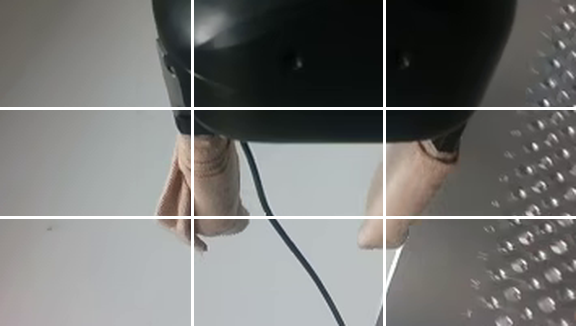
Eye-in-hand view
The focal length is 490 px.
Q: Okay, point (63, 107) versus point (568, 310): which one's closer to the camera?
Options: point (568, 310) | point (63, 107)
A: point (568, 310)
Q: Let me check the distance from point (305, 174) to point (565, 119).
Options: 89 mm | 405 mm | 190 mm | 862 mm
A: 862 mm
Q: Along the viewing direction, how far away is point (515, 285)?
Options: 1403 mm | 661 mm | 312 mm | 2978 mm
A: 312 mm
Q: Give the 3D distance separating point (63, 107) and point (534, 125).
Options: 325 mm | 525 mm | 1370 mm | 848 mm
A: 1370 mm
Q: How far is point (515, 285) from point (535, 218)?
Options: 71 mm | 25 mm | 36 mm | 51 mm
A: 51 mm
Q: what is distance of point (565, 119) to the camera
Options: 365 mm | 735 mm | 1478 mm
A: 365 mm
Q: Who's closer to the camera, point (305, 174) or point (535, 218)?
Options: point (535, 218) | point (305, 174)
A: point (535, 218)
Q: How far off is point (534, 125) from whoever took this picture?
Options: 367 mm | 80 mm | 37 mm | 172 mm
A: 367 mm
